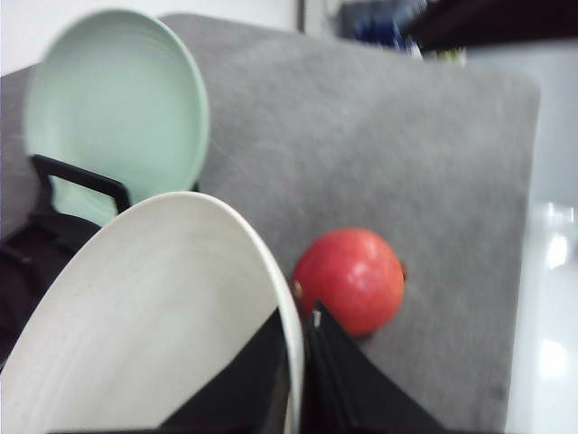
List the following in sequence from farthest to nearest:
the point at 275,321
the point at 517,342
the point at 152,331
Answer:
1. the point at 517,342
2. the point at 152,331
3. the point at 275,321

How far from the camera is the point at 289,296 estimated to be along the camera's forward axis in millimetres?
117

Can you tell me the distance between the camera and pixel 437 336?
32.4cm

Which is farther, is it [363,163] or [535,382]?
[363,163]

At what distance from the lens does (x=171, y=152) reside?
37.8cm

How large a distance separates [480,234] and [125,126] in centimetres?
36.4

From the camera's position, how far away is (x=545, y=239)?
41.6 cm

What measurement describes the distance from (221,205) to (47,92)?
36.0cm

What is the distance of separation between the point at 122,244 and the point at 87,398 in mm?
69

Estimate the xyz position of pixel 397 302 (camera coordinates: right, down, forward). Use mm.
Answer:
(69, 62, 294)

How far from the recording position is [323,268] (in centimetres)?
28.4

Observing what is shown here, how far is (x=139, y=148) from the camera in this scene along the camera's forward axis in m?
0.392

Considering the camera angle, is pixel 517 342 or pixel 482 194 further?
pixel 482 194

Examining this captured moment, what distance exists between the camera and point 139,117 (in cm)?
39.1

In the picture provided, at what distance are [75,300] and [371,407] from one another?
6.57 inches

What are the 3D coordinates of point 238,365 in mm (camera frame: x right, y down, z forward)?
(-13, 32, 88)

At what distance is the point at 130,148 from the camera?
1.297 feet

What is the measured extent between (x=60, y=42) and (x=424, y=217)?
0.394 m

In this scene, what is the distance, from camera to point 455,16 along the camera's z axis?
230 millimetres

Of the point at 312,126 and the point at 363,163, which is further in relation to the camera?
the point at 312,126

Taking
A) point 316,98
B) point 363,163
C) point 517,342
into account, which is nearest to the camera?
point 517,342

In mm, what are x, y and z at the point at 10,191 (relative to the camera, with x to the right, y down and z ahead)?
(-321, -28, 455)

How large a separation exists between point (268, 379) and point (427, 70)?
74.5 cm
